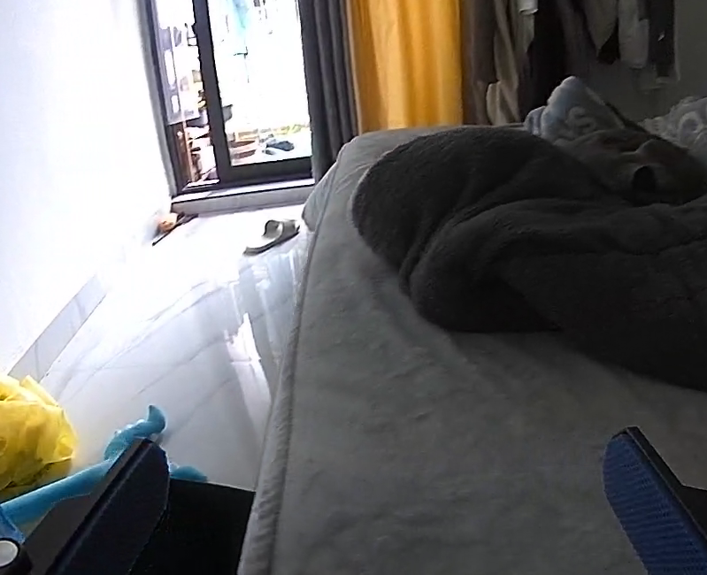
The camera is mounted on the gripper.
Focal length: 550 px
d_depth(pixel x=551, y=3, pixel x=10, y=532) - 0.95 m
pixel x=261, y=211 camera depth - 2.33 m
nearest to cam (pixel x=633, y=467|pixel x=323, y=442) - pixel x=633, y=467
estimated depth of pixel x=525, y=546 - 0.28 m
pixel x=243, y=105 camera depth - 2.43 m
